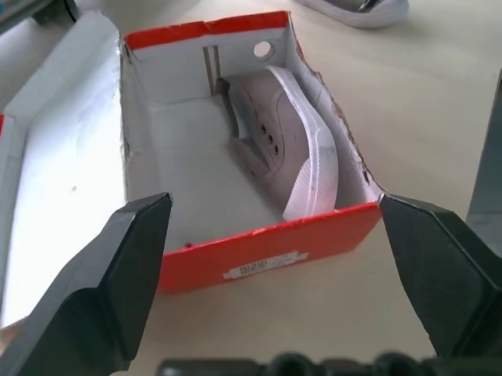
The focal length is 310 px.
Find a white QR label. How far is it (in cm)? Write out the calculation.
Pixel: (286, 258)
Endpoints: (223, 275), (307, 253)
Span in pixels = sqrt((307 - 223)^2 + (275 - 253)^2) = 87 px
Physical span: about 5.7 cm
Depth = focal length * physical span / span in pixels = 310 * 5.7 / 87 = 20.3 cm
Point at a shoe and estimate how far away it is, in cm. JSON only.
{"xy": [283, 141], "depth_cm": 21.8}
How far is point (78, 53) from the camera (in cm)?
24.1
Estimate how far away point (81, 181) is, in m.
0.189
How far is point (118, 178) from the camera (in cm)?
16.7
